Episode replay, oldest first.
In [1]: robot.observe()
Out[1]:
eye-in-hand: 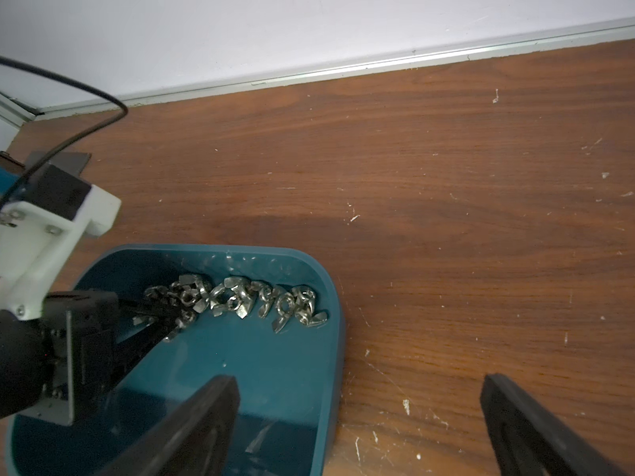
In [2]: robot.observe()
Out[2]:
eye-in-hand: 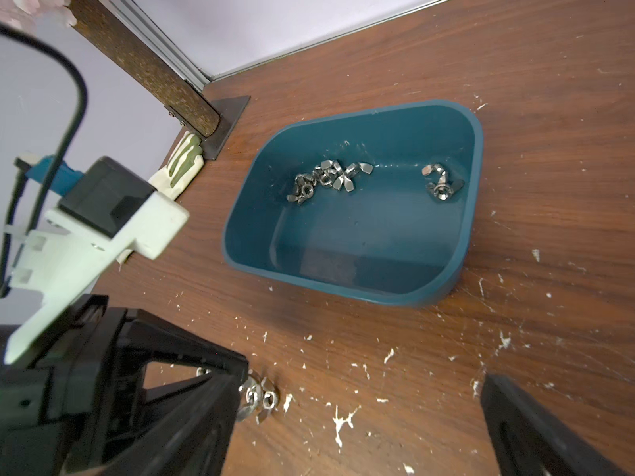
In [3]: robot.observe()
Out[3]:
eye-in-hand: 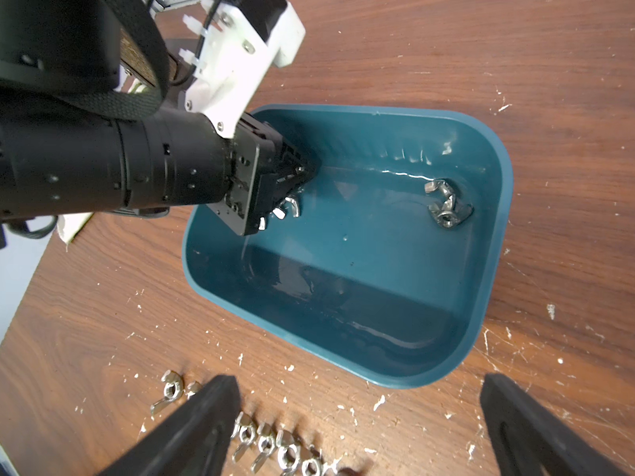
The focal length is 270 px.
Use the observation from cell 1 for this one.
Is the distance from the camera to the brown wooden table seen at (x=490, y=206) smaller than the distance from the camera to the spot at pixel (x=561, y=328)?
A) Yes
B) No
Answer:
B
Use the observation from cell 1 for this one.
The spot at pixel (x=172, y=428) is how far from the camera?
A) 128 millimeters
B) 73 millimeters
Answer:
B
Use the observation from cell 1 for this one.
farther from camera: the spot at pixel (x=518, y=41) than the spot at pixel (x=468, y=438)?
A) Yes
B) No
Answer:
A
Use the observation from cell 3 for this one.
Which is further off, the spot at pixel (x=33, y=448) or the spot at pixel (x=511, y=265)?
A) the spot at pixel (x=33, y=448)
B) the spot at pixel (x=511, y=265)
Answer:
A
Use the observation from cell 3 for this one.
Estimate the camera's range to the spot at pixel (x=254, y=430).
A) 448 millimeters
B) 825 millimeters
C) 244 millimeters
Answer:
C
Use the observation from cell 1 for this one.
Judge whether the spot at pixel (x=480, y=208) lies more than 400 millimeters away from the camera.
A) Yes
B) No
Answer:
B
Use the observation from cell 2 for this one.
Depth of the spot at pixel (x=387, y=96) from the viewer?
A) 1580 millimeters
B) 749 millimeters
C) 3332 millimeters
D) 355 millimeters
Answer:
D
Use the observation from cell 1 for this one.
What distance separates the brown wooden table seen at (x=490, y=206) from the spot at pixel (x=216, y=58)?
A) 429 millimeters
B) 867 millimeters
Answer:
A
